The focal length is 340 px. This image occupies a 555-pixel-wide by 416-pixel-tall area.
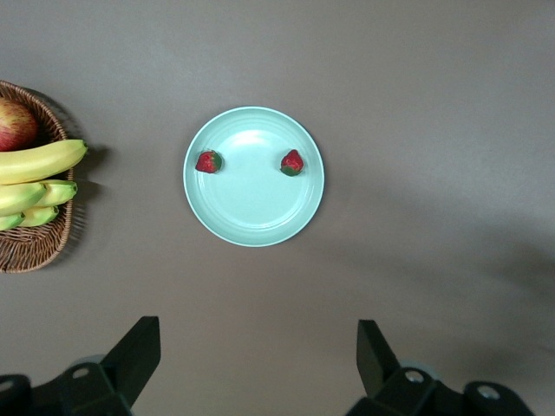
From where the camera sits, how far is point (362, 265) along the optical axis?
0.525m

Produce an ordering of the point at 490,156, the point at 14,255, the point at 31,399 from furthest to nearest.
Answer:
the point at 14,255, the point at 490,156, the point at 31,399

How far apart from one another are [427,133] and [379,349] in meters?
0.426

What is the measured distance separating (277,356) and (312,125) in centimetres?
38.4

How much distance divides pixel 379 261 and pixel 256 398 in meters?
0.327

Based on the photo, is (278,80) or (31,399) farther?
(278,80)

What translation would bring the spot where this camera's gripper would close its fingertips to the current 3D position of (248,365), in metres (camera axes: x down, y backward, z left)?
(0.202, -0.411, 0.044)

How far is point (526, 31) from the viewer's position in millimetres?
442

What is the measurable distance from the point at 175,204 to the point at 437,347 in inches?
19.08

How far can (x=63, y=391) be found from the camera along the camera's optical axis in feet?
0.314

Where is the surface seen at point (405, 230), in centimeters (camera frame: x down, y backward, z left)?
(2.9, -51.0, -19.0)

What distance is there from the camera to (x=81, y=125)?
48.9 centimetres

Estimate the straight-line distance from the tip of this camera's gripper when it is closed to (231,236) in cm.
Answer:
34.4

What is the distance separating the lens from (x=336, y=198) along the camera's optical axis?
502 mm

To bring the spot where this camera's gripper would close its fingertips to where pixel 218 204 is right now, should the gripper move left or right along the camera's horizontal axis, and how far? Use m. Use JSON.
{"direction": "left", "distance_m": 0.081}

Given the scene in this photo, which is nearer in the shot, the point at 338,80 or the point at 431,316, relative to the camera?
the point at 338,80

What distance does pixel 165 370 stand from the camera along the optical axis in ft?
1.912

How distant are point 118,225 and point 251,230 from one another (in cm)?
21.0

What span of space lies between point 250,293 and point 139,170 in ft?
0.842

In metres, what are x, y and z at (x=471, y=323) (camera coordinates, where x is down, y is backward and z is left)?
(0.182, -0.542, -0.311)

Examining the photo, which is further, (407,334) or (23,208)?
(407,334)

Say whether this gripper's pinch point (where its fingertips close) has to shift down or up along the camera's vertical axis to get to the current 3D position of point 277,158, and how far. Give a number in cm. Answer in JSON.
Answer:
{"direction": "up", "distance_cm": 14.0}

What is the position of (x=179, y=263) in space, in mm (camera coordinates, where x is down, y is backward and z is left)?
(82, -535, 161)

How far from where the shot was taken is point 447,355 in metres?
0.557

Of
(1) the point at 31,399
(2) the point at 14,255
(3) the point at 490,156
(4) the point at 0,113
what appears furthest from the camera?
(2) the point at 14,255

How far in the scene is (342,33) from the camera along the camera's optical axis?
0.449m

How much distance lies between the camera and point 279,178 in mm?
492
